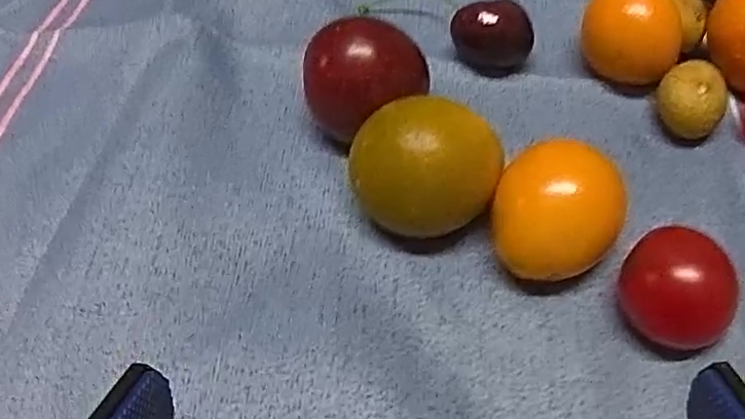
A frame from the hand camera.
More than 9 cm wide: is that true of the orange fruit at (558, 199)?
No.
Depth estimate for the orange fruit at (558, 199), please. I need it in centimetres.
15.1
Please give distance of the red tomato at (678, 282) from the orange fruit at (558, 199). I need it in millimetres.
36
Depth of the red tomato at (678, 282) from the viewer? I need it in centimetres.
14.3
